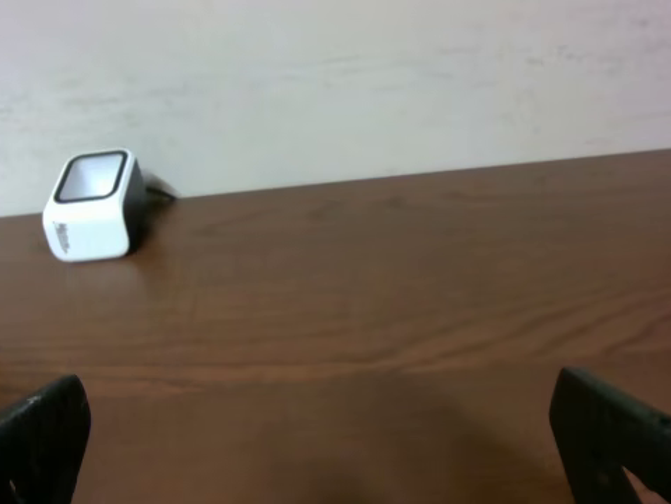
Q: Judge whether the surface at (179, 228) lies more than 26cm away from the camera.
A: yes
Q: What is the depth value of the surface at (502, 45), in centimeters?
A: 51.5cm
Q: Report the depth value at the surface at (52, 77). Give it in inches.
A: 19.7in
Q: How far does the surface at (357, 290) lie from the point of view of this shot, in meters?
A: 0.389m
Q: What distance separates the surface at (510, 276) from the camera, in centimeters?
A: 38.6cm
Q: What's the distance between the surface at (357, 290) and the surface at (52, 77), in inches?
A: 16.9in
